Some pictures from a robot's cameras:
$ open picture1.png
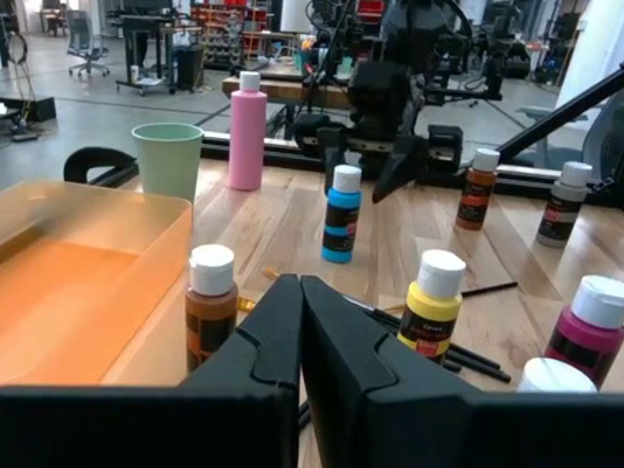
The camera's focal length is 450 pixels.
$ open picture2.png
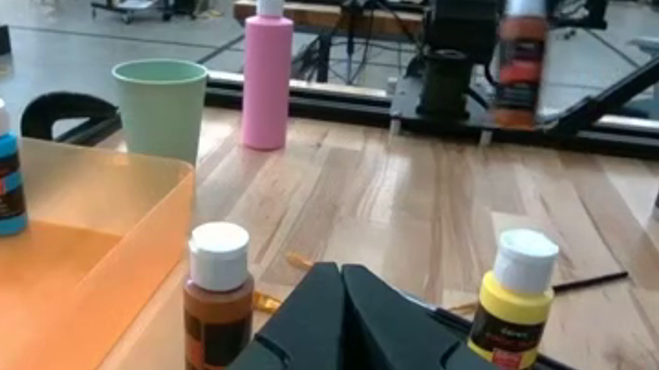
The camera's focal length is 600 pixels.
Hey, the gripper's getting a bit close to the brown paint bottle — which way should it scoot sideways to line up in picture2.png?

left

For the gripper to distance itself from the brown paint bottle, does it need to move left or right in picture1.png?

right

